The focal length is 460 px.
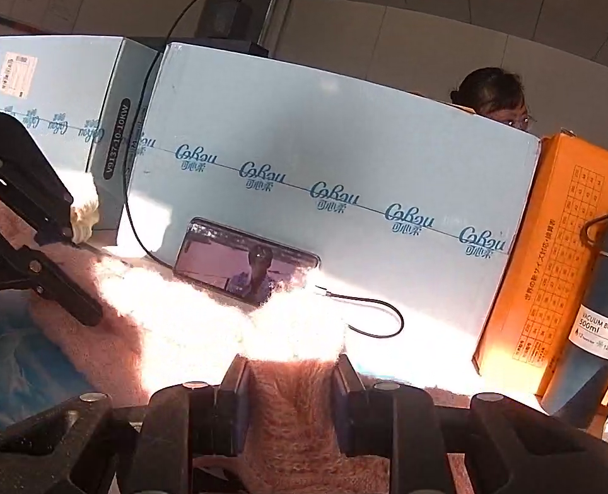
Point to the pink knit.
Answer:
[178, 313]

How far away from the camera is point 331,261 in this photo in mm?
523

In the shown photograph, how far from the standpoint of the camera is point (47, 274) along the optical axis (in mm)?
220

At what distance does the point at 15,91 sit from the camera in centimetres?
65.0

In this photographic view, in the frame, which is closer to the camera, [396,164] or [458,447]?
[458,447]

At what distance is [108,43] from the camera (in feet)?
1.812

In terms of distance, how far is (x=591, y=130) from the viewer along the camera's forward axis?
3.466 m

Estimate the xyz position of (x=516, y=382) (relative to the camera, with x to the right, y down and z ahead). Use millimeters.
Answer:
(240, 151, 477)

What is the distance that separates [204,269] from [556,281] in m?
0.394

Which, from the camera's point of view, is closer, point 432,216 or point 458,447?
point 458,447

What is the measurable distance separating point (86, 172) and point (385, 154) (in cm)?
38.7

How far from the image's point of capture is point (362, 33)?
4.155 meters

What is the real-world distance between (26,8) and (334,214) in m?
2.482

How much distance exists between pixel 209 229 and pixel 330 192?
14.5cm

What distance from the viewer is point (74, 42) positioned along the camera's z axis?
0.582 meters

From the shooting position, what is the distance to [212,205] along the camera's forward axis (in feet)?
1.777

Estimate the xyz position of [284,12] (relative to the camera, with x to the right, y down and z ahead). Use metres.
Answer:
(-0.181, -2.392, 4.390)

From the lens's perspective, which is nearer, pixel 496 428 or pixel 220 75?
pixel 496 428
